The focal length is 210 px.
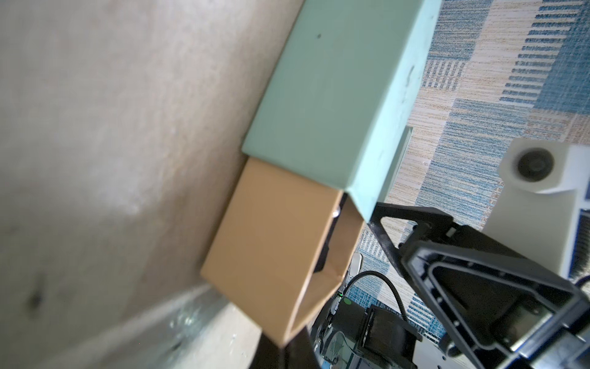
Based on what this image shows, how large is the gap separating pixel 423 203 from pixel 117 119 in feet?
2.277

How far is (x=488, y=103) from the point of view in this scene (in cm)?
48.8

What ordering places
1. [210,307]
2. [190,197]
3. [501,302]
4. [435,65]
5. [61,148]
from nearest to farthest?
[61,148] → [190,197] → [210,307] → [501,302] → [435,65]

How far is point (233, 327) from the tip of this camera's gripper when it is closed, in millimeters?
28

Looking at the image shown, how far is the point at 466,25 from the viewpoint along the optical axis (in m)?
0.490

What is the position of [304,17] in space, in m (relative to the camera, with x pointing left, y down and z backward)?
(-0.007, -0.050, -0.068)

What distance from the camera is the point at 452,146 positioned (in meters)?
0.535

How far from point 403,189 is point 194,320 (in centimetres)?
65.5

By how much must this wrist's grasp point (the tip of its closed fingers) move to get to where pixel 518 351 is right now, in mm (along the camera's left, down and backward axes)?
(-131, 40, -21)

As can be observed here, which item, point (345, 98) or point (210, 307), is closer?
point (345, 98)

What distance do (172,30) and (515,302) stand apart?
7.62 inches

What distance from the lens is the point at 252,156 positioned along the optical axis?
6.2cm

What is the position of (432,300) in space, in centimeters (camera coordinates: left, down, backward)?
(-9.1, 7.1, -12.7)

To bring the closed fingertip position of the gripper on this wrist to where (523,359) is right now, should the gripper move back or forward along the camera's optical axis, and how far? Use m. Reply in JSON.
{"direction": "forward", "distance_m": 0.024}

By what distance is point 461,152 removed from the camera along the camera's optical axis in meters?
0.526

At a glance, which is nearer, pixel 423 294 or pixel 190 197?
pixel 190 197

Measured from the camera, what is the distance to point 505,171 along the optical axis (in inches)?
5.68

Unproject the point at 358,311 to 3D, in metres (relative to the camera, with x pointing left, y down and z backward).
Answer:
(-0.143, 0.241, -0.401)

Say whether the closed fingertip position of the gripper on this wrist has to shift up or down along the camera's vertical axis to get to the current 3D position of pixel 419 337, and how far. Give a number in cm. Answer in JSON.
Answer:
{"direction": "down", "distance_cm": 21.6}

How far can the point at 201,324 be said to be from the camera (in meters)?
0.074

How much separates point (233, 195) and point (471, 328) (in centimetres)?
16.3

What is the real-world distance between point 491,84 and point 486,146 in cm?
13.6

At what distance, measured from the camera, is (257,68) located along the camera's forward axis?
5.7 centimetres

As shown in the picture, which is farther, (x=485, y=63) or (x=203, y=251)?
(x=485, y=63)

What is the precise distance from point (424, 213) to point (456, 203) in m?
0.494

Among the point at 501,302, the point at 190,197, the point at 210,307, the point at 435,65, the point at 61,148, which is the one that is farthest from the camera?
the point at 435,65

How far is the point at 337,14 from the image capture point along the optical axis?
6.4 centimetres
